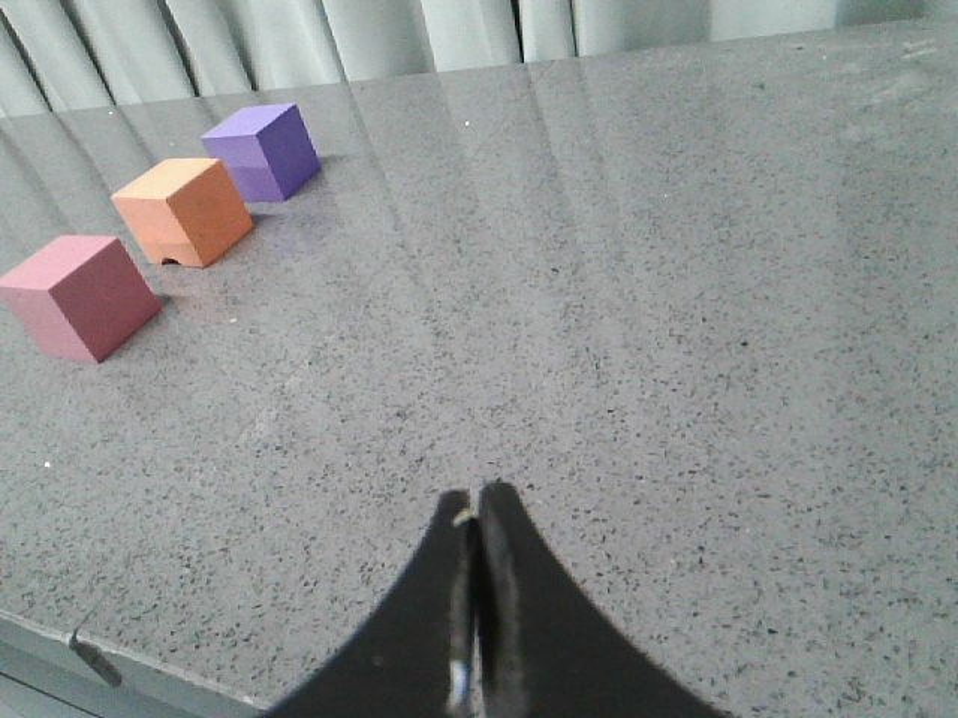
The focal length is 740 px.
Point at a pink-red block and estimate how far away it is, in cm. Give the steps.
Position in the image: (80, 293)
Edge pixels: (29, 333), (133, 262)
Span in pixels = sqrt((133 - 29)^2 + (333 - 262)^2) = 126 px
Real span: about 7.9 cm
Distance from the camera = focal length * real span / span in pixels = 740 * 7.9 / 126 = 46.4 cm
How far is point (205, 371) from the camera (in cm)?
43.7
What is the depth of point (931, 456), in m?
0.28
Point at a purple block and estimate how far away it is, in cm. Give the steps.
Position in the image: (264, 151)
Edge pixels: (238, 109), (295, 191)
Span in pixels = sqrt((295 - 238)^2 + (191 - 109)^2) = 100 px
Real span: about 8.1 cm
Distance from the camera = focal length * real span / span in pixels = 740 * 8.1 / 100 = 59.9 cm
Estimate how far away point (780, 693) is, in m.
0.23
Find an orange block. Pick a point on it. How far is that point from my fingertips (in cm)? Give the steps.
Where the fingertips would meet: pixel (493, 543), depth: about 11.7 cm
Orange block: pixel (184, 213), depth: about 52.4 cm
Ahead = object depth - fingertip depth = 52.4 - 11.7 = 40.7 cm
Right of the fingertips: about -20.7 cm
Down from the fingertips: about -12.3 cm
Distance = sqrt(ahead^2 + right^2 + down^2) = sqrt(40.7^2 + (-20.7)^2 + (-12.3)^2) = 47.3 cm
